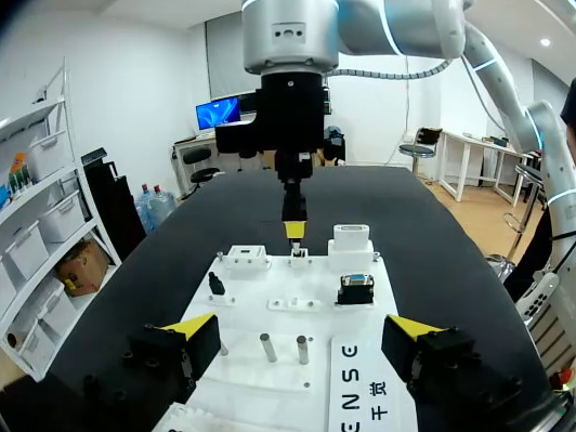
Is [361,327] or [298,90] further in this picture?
[361,327]

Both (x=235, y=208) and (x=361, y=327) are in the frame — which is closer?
(x=361, y=327)

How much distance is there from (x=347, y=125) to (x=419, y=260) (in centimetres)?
276.0

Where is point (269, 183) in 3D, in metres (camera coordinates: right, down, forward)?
(-0.056, -0.096, 0.667)

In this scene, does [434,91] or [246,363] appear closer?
[246,363]

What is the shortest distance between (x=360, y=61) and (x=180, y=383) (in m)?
3.189

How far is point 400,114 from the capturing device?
8.117ft

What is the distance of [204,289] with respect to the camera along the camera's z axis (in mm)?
284

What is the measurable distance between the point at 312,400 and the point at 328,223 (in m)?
0.318

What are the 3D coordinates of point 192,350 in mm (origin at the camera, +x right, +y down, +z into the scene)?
(-39, 52, 73)

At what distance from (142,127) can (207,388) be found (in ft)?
8.294

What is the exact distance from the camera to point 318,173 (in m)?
0.721

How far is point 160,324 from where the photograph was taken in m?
0.234

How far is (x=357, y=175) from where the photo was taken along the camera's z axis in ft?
2.223

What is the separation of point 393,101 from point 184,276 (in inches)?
118.94

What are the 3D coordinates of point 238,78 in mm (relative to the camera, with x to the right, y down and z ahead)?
(-716, -1967, 2778)

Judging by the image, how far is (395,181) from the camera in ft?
2.015

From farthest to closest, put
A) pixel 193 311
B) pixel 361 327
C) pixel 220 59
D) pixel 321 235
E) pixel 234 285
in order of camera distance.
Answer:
1. pixel 220 59
2. pixel 321 235
3. pixel 234 285
4. pixel 193 311
5. pixel 361 327

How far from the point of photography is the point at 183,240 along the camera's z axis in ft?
1.373

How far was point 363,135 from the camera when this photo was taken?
2715mm

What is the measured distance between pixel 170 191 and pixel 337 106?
2.287 m

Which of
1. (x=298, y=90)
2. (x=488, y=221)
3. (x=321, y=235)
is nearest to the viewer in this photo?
(x=298, y=90)

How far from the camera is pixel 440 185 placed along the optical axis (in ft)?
7.645
